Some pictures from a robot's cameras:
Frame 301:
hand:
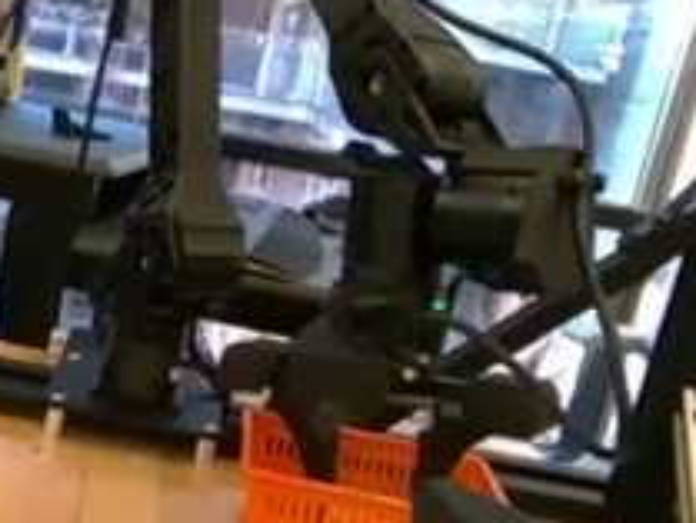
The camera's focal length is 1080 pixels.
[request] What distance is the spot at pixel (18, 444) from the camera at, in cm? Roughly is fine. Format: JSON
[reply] {"result_cm": 70}
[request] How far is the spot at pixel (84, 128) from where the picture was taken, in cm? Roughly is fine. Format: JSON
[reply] {"result_cm": 133}
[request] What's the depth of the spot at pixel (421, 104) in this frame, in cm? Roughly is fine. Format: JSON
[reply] {"result_cm": 62}
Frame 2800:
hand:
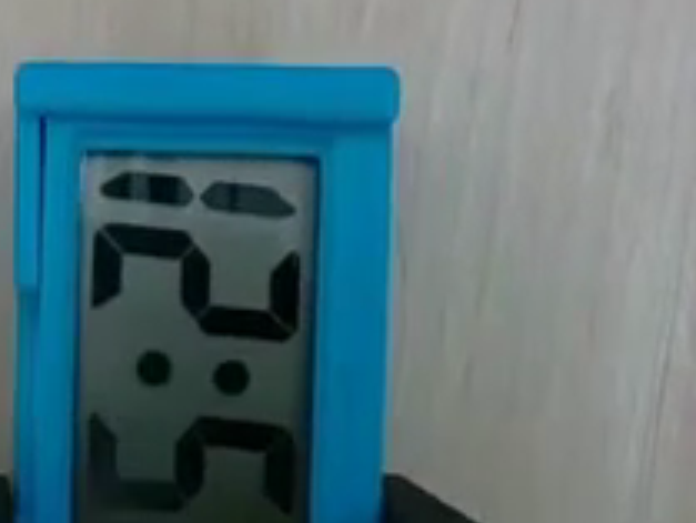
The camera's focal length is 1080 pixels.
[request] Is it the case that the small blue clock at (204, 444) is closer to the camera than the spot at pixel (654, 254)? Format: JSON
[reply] {"result": true}
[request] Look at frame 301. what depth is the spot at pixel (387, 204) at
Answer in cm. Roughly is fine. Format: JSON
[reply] {"result_cm": 62}
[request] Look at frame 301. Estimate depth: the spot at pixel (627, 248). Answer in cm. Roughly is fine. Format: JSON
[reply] {"result_cm": 80}
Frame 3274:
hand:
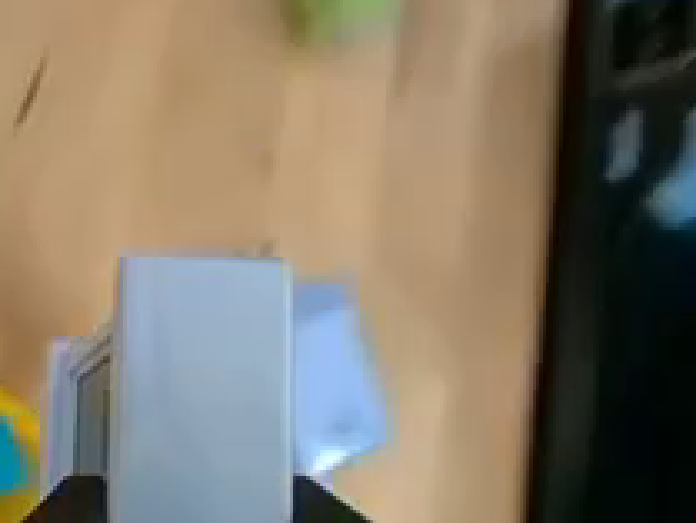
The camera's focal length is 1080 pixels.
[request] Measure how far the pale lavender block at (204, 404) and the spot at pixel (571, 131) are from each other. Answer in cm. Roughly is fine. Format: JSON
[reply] {"result_cm": 44}
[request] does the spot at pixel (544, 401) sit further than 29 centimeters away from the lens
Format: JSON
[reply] {"result": true}
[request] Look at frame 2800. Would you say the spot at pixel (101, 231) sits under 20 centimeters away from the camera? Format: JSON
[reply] {"result": true}
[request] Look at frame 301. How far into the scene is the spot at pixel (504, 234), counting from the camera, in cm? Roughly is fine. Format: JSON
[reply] {"result_cm": 59}
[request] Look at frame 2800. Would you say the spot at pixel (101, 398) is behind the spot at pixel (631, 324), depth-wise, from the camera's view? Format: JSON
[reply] {"result": false}
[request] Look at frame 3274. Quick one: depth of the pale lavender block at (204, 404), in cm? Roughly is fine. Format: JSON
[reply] {"result_cm": 10}
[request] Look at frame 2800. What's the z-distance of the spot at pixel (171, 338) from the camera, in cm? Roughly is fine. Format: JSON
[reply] {"result_cm": 10}
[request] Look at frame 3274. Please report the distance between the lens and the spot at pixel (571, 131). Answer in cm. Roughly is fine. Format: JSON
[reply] {"result_cm": 51}
